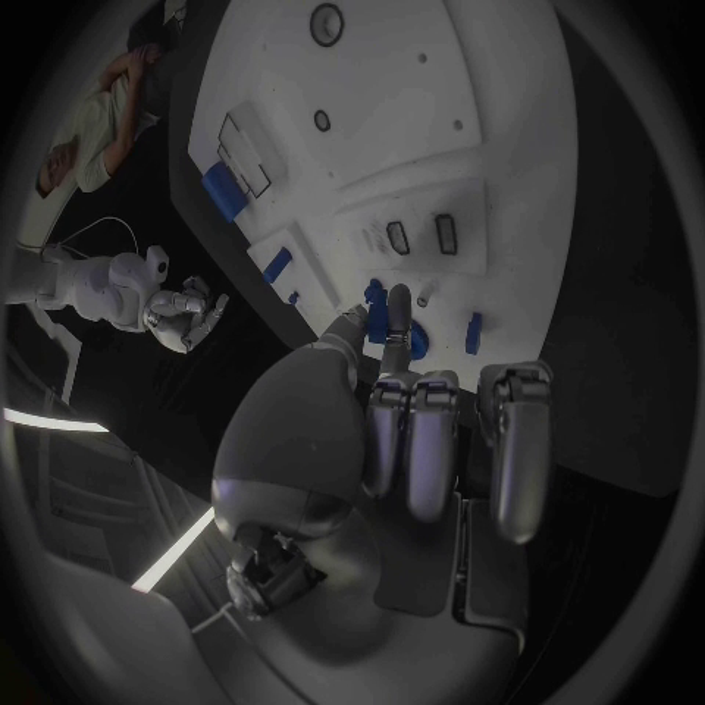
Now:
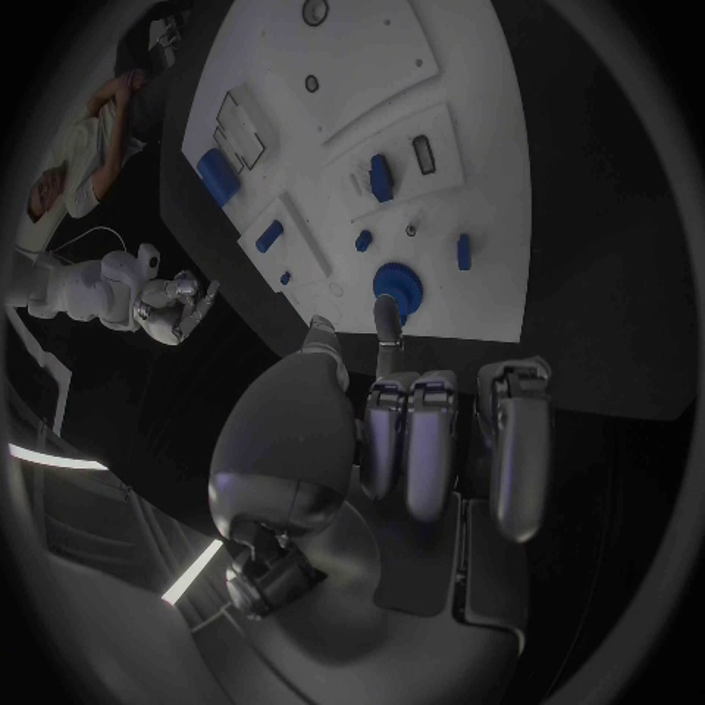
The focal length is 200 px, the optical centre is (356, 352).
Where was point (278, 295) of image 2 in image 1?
[287, 306]
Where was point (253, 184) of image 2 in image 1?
[261, 206]
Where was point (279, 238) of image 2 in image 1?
[288, 265]
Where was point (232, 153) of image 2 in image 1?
[238, 173]
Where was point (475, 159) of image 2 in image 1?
[503, 249]
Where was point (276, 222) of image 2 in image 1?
[285, 250]
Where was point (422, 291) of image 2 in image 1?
[428, 346]
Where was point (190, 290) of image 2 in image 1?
[198, 309]
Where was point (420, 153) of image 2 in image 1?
[442, 232]
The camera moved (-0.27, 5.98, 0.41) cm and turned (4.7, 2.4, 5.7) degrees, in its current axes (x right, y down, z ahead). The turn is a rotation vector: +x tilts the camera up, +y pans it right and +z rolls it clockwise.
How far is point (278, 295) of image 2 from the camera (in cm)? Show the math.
Match in image 1: (287, 306)
Lens distortion: too large to triangulate
Depth ≈ 38.6 cm
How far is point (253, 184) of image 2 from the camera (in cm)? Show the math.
Match in image 1: (261, 206)
Lens distortion: too large to triangulate
Depth ≈ 20.2 cm
